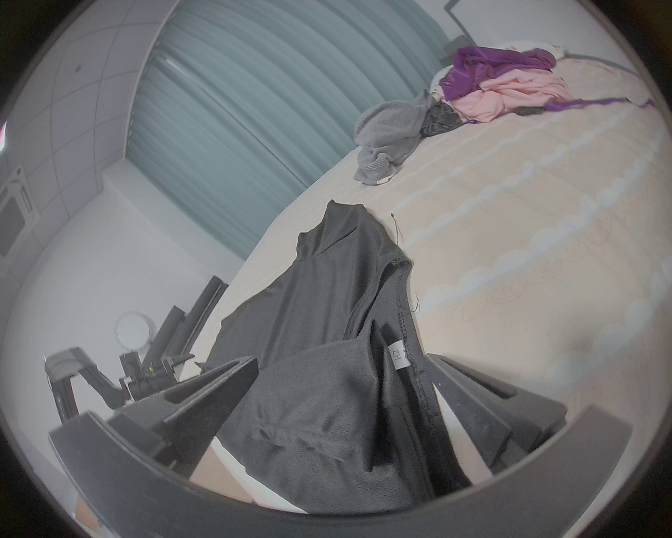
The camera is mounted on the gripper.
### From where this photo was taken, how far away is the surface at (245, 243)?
approximately 2.349 meters

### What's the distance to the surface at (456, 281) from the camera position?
approximately 0.118 meters

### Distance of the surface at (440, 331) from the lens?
approximately 0.106 meters

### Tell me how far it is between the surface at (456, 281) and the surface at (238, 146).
approximately 2.008 meters

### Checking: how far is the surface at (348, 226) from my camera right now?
approximately 0.280 meters

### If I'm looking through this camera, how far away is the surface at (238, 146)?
approximately 1.398 meters

